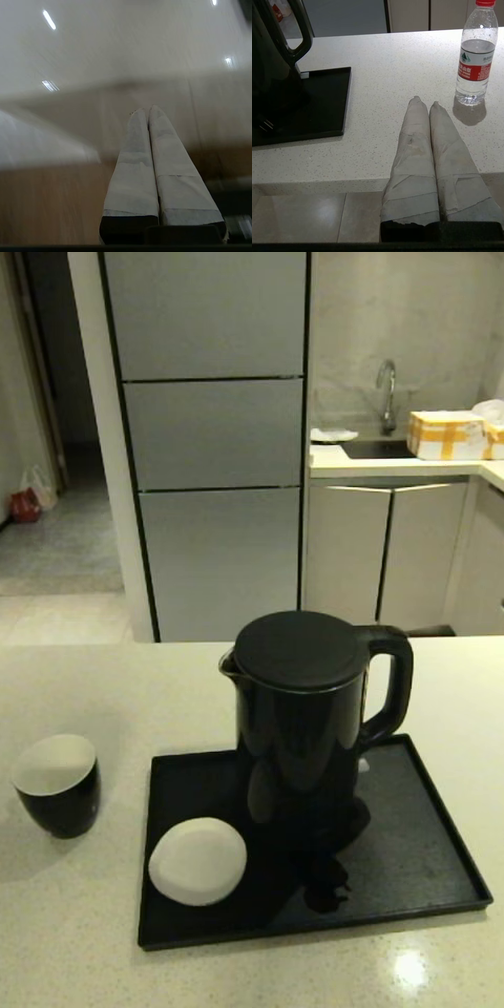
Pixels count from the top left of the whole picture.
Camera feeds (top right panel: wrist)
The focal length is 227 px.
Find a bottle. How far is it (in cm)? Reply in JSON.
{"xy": [476, 59], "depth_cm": 41.1}
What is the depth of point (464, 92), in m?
0.466
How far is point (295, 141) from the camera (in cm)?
42.5
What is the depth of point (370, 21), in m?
1.815
